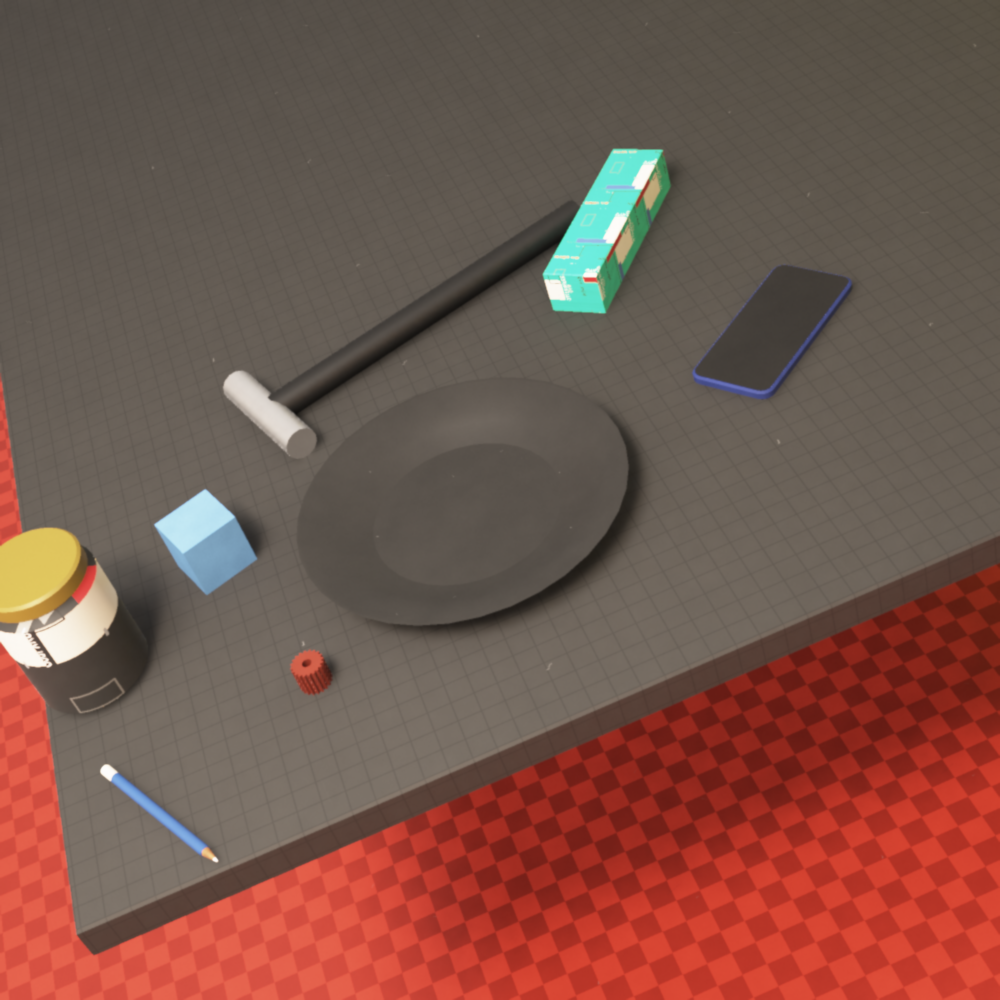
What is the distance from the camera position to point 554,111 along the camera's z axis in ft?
5.038

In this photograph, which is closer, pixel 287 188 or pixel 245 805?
pixel 245 805

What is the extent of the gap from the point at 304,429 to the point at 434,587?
0.205 meters

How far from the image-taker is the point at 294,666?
42.55 inches

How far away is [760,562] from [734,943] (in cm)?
72.3

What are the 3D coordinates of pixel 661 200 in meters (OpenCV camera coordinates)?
(0.139, -0.258, 1.382)

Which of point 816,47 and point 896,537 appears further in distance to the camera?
point 816,47

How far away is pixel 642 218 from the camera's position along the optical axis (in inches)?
53.02

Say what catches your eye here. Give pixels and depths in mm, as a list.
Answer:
- jar [66, 622]: 1067 mm
- box [607, 231]: 1308 mm

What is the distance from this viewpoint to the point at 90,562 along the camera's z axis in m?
1.091

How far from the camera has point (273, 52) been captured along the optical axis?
5.818 feet

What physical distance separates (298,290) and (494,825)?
0.710m

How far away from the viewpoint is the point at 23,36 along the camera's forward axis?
1.976 meters

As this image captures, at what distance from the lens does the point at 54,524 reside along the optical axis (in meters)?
1.287

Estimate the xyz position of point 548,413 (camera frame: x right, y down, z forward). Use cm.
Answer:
(3.6, -6.5, 120.5)

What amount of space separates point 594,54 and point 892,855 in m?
0.878

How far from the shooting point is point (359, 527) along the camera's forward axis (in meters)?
1.181

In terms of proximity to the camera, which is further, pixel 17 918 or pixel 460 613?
pixel 17 918
